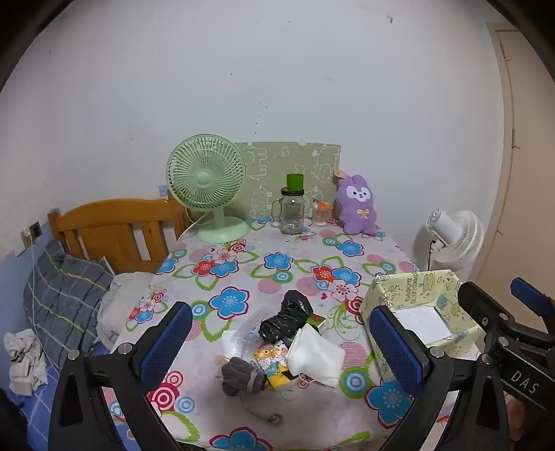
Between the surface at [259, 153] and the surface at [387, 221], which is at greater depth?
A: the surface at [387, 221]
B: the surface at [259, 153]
A
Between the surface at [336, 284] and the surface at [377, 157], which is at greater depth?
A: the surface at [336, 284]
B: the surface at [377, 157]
B
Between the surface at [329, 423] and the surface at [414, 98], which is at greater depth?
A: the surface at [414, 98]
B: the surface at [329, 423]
A
